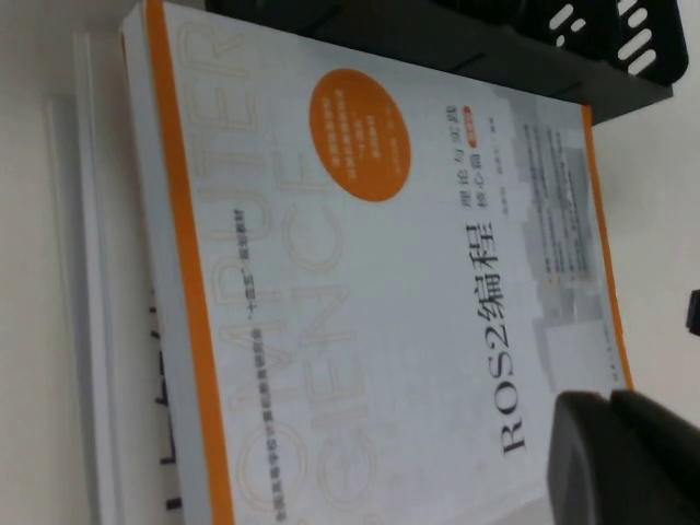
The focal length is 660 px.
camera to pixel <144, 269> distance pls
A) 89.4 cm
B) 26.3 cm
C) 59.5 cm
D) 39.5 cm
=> B
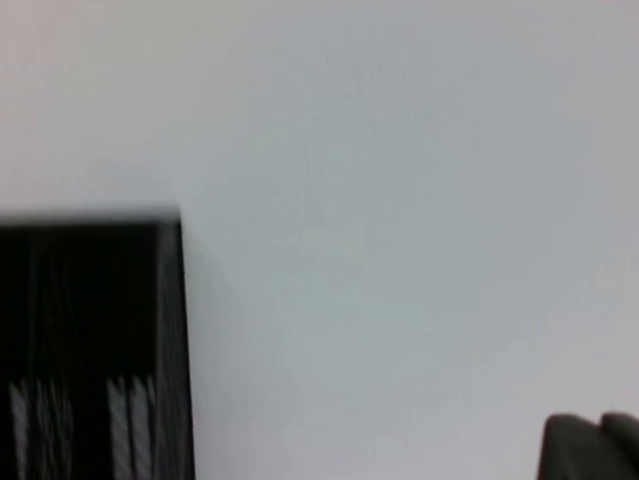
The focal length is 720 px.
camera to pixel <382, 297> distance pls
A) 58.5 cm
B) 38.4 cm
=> A
